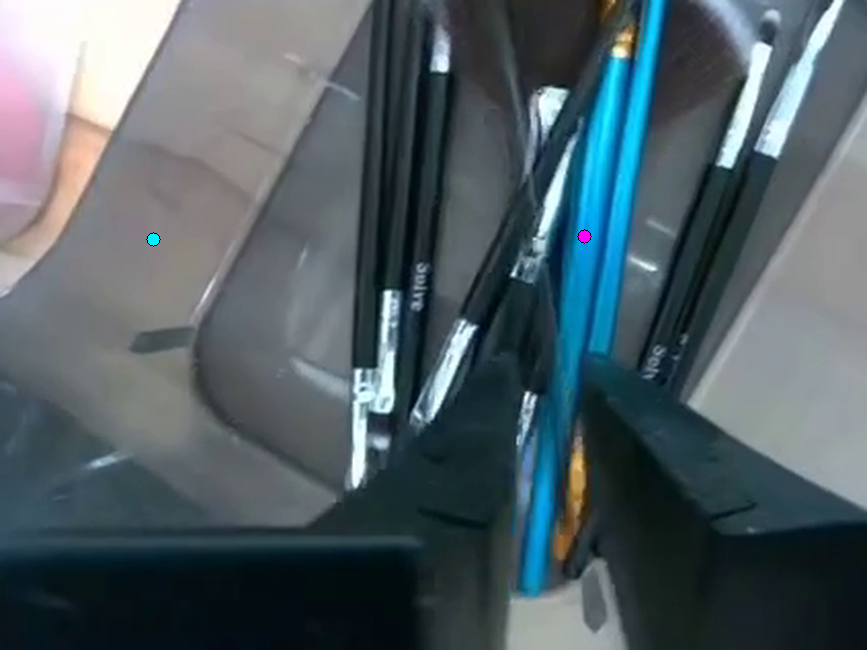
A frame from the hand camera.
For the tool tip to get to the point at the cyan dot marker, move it 10.4 centimeters to the left, 0.3 centimeters up and 7.8 centimeters forward.
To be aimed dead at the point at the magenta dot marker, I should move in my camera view up.
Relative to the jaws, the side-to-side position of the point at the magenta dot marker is 0.9 centimeters to the right.
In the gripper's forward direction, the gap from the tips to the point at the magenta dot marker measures 4.9 centimeters.
